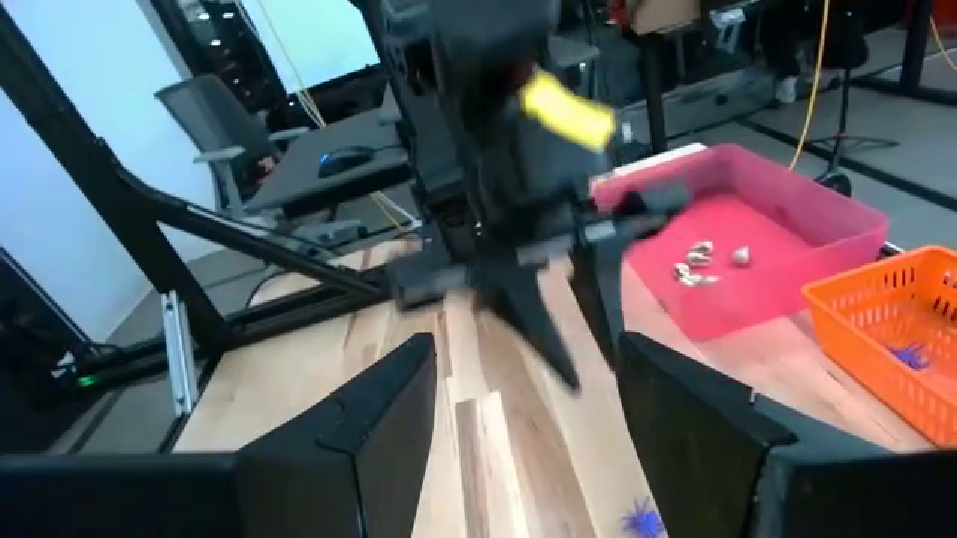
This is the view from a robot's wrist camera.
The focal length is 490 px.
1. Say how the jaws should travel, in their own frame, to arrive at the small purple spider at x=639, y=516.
right 90 mm, then down 212 mm, then forward 147 mm
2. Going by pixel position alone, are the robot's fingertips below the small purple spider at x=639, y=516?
no
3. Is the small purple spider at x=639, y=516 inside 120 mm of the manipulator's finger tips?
no
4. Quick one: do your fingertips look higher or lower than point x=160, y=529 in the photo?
higher
